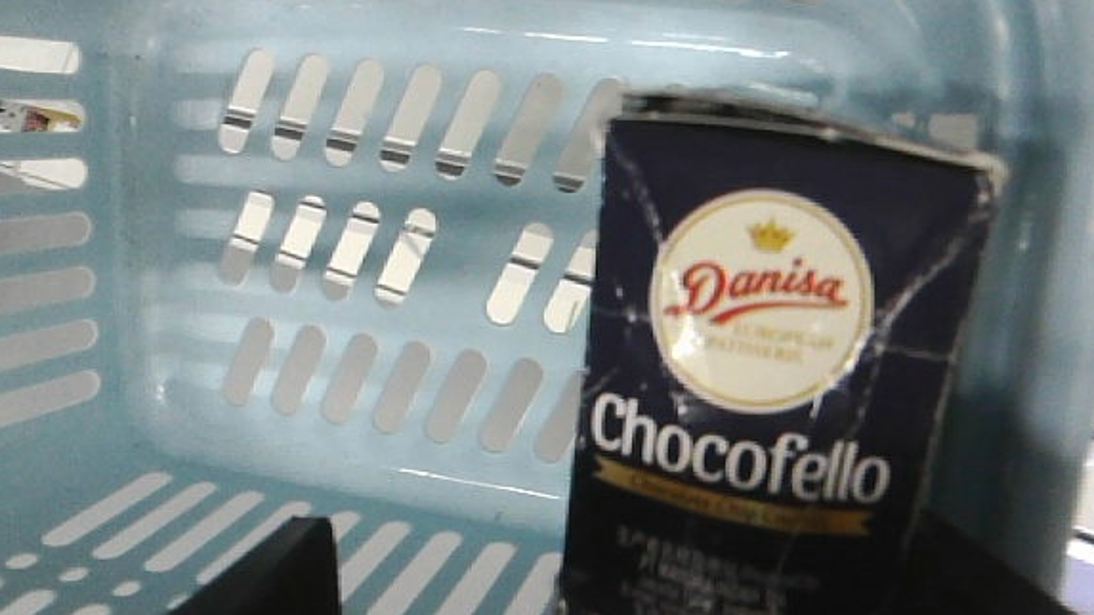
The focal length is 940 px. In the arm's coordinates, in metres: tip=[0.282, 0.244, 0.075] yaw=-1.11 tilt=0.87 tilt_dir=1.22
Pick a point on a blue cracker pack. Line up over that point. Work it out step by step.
Blue cracker pack: pixel (789, 256)
Going straight down, the gripper lands at: (600, 579)
Gap right in the picture ≈ 0.036 m
Gap up in the picture ≈ 0.032 m
Picture right, in the arm's axes = (cos(yaw), sin(yaw)) = (cos(-1.11), sin(-1.11)) = (0.445, -0.896)
Picture up, in the arm's axes = (-sin(yaw), cos(yaw)) = (0.896, 0.445)
Move = gap right * picture right + gap up * picture up = 0.036 * (0.445, -0.896) + 0.032 * (0.896, 0.445) = (0.045, -0.018) m
Goal = tip + move = (0.282, 0.244) + (0.045, -0.018) = (0.327, 0.226) m
Length of the move = sqrt(0.045^2 + (-0.018)^2) = 0.048 m
Lined up before moving (within 0.02 m)? 0.048 >= 0.02, so no
